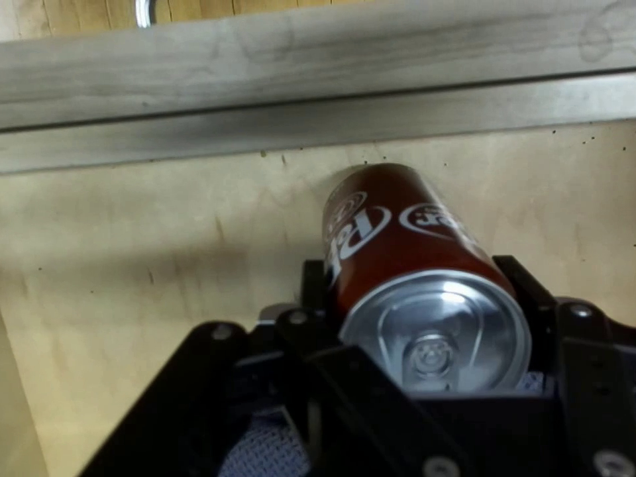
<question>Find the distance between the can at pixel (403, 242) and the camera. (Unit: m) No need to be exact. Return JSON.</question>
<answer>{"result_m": 0.14}</answer>
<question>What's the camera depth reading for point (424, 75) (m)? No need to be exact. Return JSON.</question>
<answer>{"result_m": 0.12}</answer>
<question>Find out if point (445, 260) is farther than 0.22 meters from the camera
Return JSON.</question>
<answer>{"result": false}</answer>
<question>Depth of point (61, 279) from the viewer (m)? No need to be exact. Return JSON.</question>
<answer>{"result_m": 0.26}</answer>
